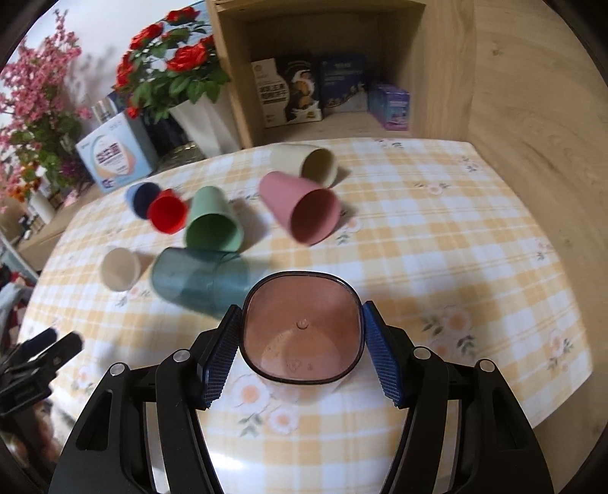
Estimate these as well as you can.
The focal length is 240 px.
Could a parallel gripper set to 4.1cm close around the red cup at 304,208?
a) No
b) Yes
a)
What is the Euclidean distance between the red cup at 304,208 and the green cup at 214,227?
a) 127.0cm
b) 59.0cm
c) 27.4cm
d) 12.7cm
d)
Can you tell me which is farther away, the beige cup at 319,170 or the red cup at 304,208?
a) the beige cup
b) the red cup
a)
